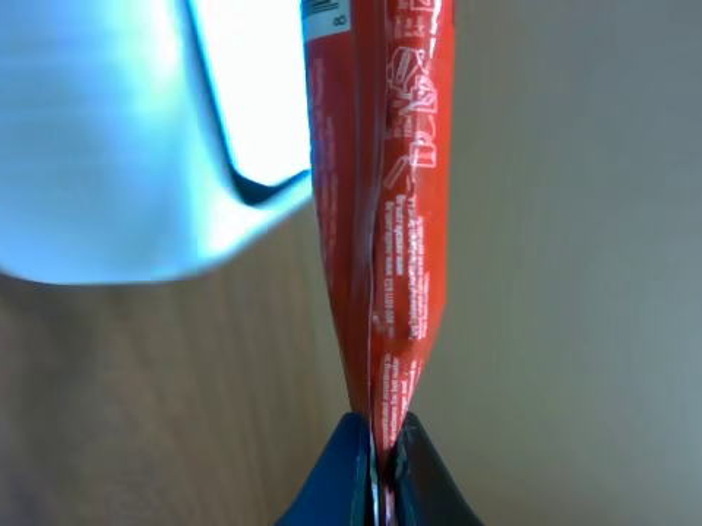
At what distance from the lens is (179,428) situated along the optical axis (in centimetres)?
22.3

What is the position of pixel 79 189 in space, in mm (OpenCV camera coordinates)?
(-58, -16, 104)

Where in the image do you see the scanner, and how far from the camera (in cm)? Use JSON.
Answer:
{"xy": [78, 132], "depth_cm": 9.7}

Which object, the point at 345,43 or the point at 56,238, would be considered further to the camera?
the point at 56,238

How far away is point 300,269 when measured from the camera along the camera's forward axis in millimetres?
366

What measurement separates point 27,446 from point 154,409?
0.200 feet

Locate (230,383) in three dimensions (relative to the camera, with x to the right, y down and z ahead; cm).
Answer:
(-6.7, 6.7, 26.9)

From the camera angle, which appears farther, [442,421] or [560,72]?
[442,421]

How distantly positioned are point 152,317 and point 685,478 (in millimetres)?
440

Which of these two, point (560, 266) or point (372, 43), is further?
point (560, 266)

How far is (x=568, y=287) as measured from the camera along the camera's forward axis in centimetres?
31.8

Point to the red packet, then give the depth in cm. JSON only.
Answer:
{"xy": [388, 219], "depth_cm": 7.4}

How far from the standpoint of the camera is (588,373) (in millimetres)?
352

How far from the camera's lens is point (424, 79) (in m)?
0.07

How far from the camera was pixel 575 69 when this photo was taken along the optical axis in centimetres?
24.7

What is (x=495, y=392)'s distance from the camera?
1.267 feet

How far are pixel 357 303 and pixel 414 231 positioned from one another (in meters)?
0.01

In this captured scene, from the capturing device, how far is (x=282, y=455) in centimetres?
36.1

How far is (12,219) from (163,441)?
0.13m
